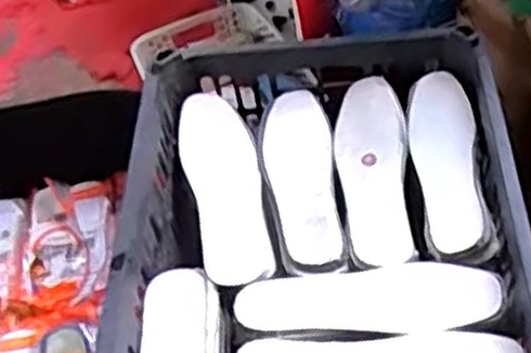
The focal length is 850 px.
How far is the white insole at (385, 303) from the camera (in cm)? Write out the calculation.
Endpoints: (233, 311), (505, 291)
True size ≈ 23.1 cm
Size in the image = √((505 − 233)² + (311 − 291)²) = 273 px
Depth = focal length × true size ÷ size in the image = 850 × 23.1 ÷ 273 = 71.9 cm
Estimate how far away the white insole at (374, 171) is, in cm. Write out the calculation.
Endpoints: (366, 77), (381, 266)
True size ≈ 18.2 cm
Size in the image = √((381 − 366)² + (266 − 77)²) = 190 px
Depth = focal length × true size ÷ size in the image = 850 × 18.2 ÷ 190 = 81.4 cm
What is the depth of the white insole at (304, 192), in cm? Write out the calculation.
Endpoints: (289, 92), (314, 272)
True size ≈ 17.5 cm
Size in the image = √((314 − 289)² + (272 − 92)²) = 182 px
Depth = focal length × true size ÷ size in the image = 850 × 17.5 ÷ 182 = 81.7 cm
